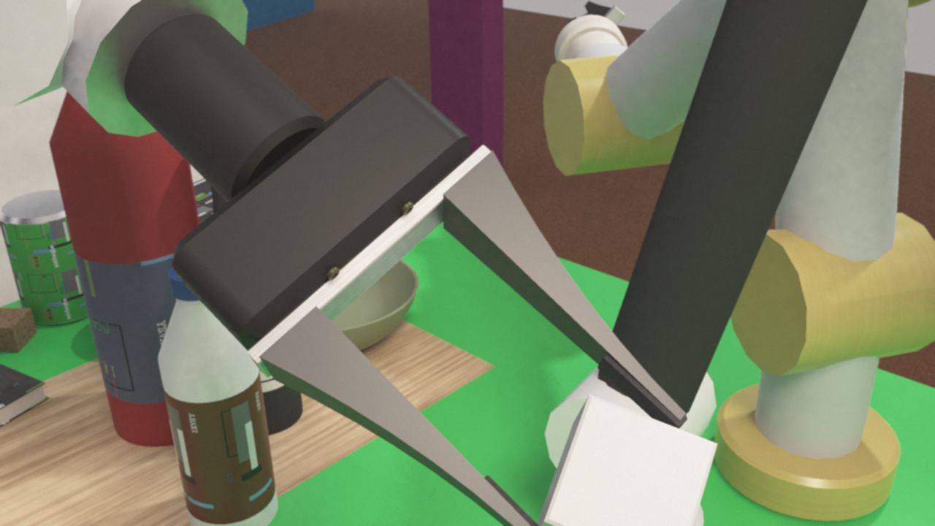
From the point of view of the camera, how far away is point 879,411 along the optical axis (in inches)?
28.66

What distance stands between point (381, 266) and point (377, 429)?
5.7 centimetres

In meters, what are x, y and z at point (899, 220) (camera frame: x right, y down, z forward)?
(0.277, -0.027, 0.595)

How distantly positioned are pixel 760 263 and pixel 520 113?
354.3cm

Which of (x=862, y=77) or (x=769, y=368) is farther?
(x=769, y=368)

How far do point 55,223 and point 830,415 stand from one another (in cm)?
65.5

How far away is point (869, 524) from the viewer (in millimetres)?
617

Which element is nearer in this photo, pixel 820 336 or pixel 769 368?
pixel 820 336

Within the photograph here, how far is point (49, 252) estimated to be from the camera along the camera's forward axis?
2.724ft

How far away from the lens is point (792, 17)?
15.33 inches

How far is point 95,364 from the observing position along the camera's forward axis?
806 mm

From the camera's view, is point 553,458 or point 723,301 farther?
point 553,458

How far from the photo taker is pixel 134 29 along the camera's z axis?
1.065 ft

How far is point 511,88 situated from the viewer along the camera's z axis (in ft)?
14.494

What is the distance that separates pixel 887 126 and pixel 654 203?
2.648 metres

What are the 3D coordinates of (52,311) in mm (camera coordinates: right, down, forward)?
(-382, 45, 855)

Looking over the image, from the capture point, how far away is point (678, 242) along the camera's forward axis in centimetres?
46.1
